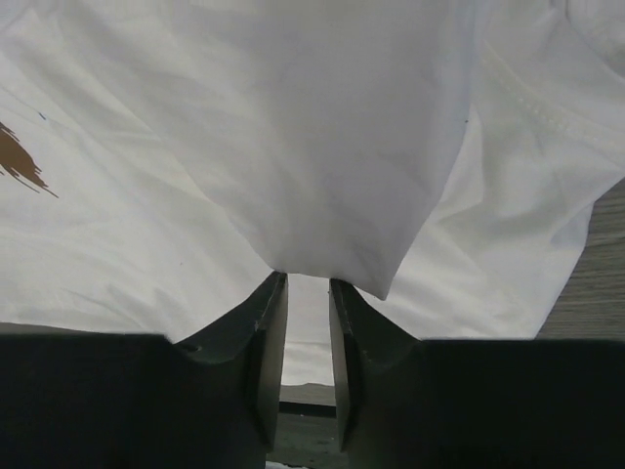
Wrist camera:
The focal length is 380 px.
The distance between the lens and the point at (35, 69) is 14.9 centimetres.
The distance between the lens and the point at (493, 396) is 3.2 centimetres.
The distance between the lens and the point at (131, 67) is 13.9 centimetres.
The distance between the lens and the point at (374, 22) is 11.0 centimetres.
